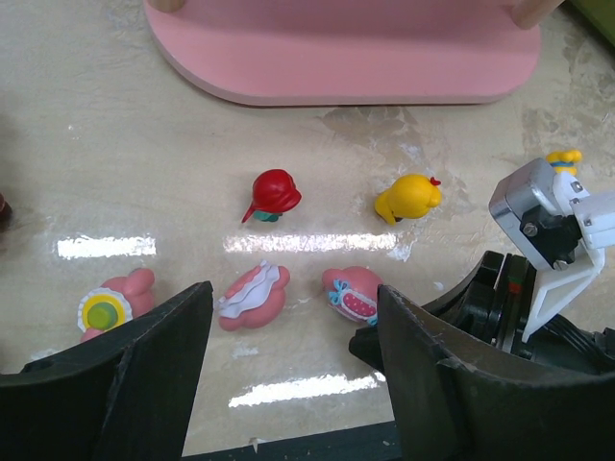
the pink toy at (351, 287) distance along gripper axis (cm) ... 7
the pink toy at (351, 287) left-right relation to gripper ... right
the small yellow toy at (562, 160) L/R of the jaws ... right
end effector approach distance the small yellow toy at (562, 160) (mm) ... 201
